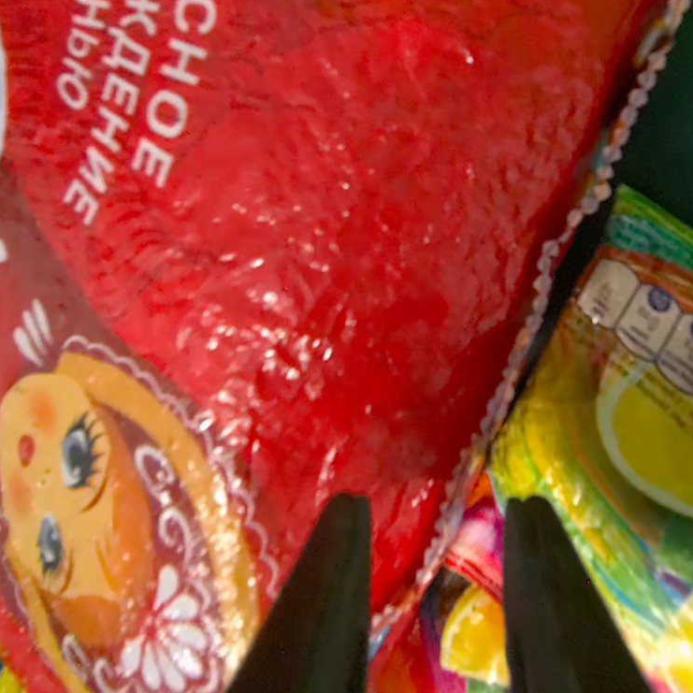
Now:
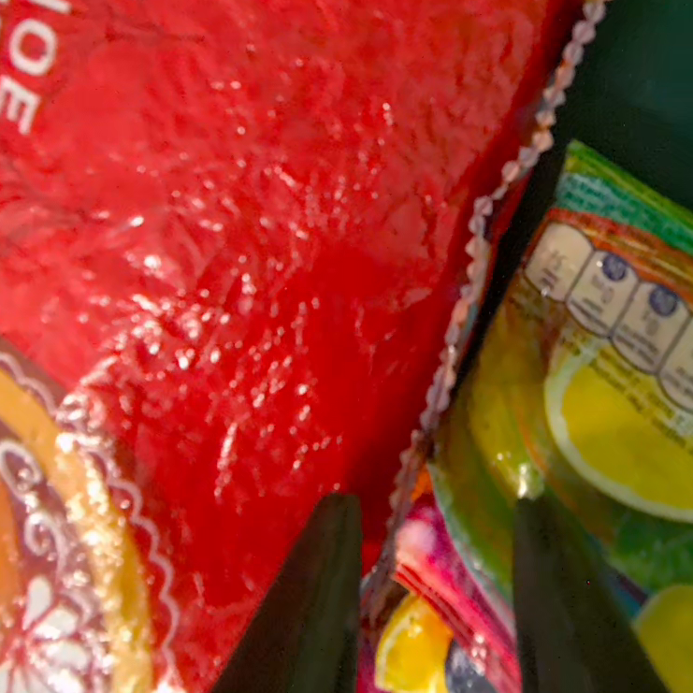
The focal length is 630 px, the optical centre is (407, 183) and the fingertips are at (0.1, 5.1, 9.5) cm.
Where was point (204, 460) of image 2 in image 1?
[307, 475]
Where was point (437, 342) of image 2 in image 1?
[501, 364]
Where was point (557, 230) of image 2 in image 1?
[608, 265]
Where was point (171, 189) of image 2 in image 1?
[286, 236]
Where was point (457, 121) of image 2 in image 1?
[527, 174]
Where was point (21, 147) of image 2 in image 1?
[158, 198]
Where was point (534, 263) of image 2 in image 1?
[586, 294]
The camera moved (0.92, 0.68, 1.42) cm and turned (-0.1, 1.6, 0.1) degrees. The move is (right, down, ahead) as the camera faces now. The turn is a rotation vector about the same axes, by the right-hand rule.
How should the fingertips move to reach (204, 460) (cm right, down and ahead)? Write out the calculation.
Same point in image 1: (307, 475)
Lens distortion: small
With the camera's turn undone = (307, 475) rotated by (0.1, -1.6, -0.1) degrees = (289, 475)
Disparity in x = 289 - 204 = 85 px
Pixels from centre = 289 - 407 = -118 px
Depth = (focal length * move right - pixels from centre * move ahead) / disparity = (630 * 0.92 - (-118) * 1.42) / 85 = (579.6 - (-167.56)) / 85 = 747.16 / 85 = 8.8 cm
Right of the camera: about -2.8 cm
Down from the camera: about 3.6 cm
From the fingertips = (right, down, depth) - fingertips = (-2.8, 3.6, 8.8) - (0.1, 5.1, 9.5) = (-2.9, -1.5, -0.7) cm
Between the fingers? maybe
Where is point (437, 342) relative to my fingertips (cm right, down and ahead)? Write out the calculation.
Same point in image 1: (501, 364)
Lens distortion: small
With the camera's turn undone = (501, 364) rotated by (0.1, -1.6, -0.1) degrees = (483, 362)
Disparity in x = 483 - 437 = 46 px
Pixels from centre = 483 - 407 = 76 px
Depth = (focal length * move right - pixels from centre * move ahead) / disparity = (630 * 0.92 - 76 * 1.42) / 46 = (579.6 - 107.92) / 46 = 471.68 / 46 = 10.3 cm
Right of the camera: about 0.5 cm
Down from the camera: about 2.4 cm
From the fingertips = (right, down, depth) - fingertips = (0.5, 2.4, 10.3) - (0.1, 5.1, 9.5) = (0.4, -2.7, 0.8) cm
Between the fingers? no
